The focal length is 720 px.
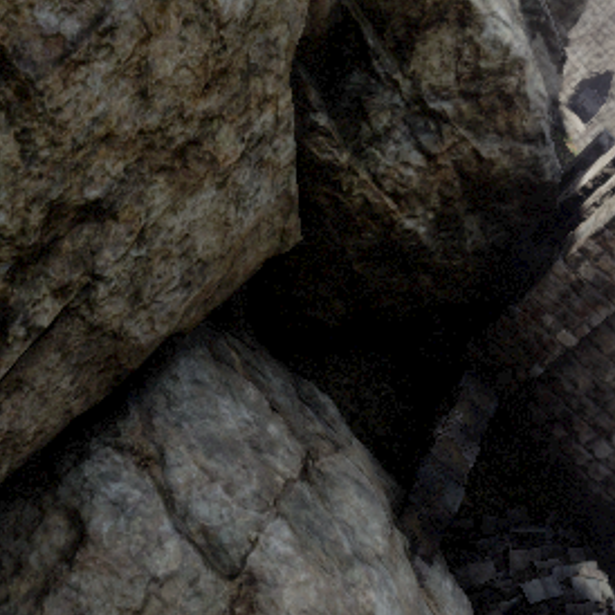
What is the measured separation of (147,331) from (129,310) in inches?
19.1

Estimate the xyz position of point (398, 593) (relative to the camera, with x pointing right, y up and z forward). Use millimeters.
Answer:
(1262, -3658, 9784)

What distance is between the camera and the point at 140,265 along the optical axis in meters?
8.23

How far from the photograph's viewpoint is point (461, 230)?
12745mm

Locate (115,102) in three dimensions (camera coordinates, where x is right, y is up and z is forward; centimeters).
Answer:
(-177, 198, 697)

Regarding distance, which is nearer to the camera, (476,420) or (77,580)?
(77,580)

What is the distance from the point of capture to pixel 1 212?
6504 mm

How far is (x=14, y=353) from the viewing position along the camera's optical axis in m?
7.24

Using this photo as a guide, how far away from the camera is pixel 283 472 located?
9.84 meters

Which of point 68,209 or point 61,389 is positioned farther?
point 61,389

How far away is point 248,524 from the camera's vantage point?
8.99 metres

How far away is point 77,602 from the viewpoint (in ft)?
26.7

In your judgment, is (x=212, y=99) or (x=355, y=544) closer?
(x=212, y=99)

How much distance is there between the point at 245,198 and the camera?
9.13 meters

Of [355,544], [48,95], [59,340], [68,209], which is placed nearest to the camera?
[48,95]

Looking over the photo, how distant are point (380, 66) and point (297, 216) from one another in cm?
279

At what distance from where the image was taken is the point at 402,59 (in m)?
10.9

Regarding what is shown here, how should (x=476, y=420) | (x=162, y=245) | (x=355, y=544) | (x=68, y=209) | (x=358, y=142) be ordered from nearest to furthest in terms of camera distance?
(x=68, y=209) < (x=162, y=245) < (x=355, y=544) < (x=358, y=142) < (x=476, y=420)

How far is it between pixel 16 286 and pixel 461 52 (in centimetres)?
735

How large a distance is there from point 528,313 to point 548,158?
2.90 meters

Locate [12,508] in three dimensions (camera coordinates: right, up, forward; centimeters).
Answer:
(-306, -207, 858)

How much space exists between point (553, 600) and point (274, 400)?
6031mm

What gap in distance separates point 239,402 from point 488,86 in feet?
20.6
